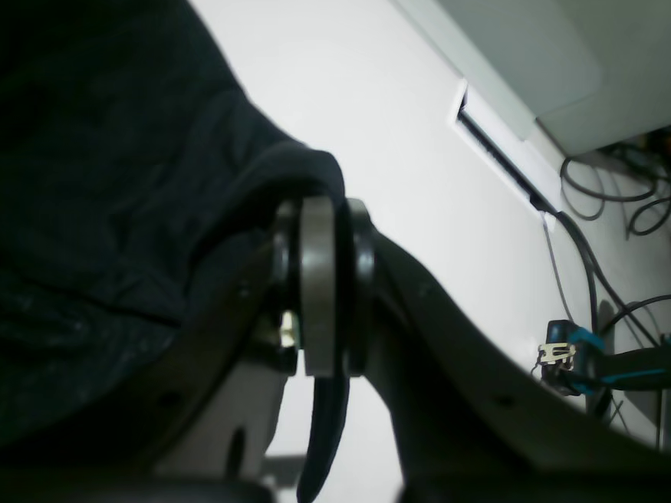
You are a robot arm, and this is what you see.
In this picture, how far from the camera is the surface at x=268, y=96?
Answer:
36.6 centimetres
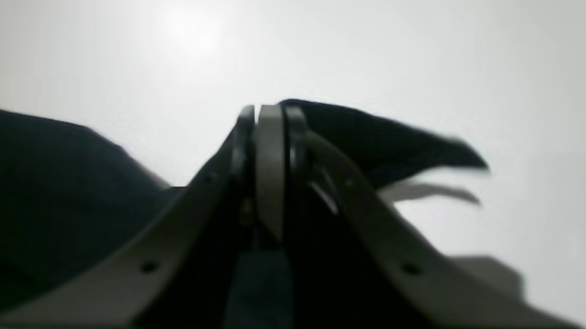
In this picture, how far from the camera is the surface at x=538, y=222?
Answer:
22.7 centimetres
